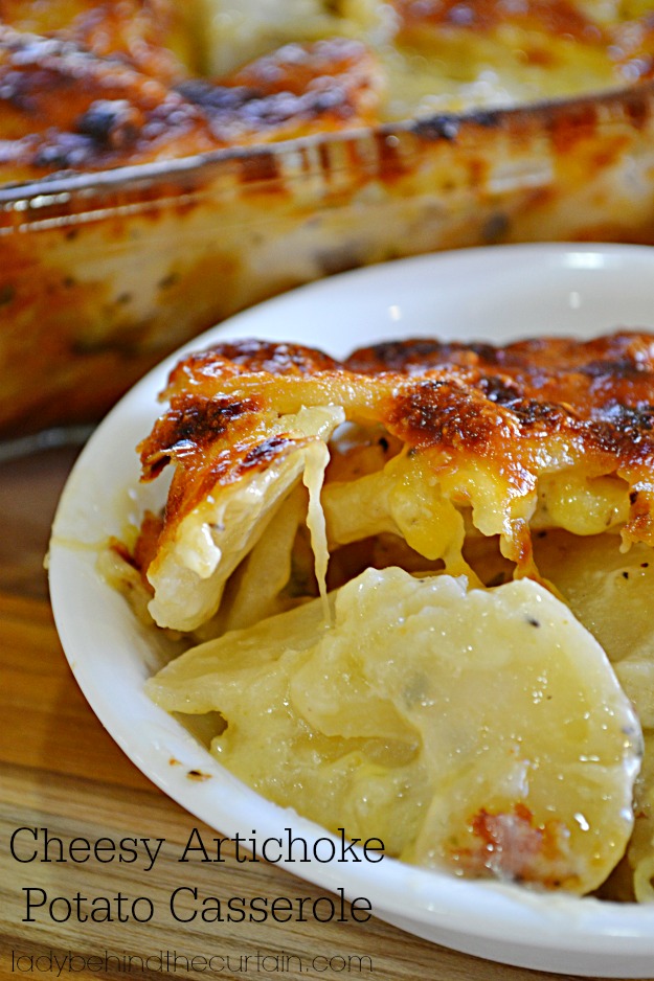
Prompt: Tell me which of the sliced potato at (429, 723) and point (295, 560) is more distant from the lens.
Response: point (295, 560)

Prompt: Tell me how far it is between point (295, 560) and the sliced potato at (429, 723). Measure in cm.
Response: about 4.4 centimetres

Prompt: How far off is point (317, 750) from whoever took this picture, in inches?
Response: about 9.1 inches

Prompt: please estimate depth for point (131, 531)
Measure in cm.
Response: about 26.8 centimetres

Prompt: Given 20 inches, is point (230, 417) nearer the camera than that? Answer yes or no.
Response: yes

